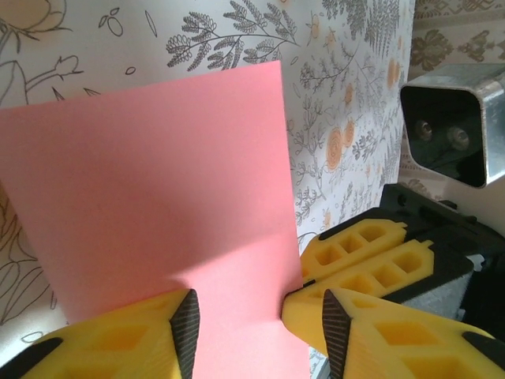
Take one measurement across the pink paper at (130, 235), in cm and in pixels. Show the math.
True size ≈ 7.8 cm
Opposite edges: (33, 246), (293, 219)
Size in the image = sqrt((293 - 33)^2 + (246 - 219)^2) = 261 px
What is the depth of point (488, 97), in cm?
10.0
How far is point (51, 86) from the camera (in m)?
0.085
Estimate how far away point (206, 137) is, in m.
0.085
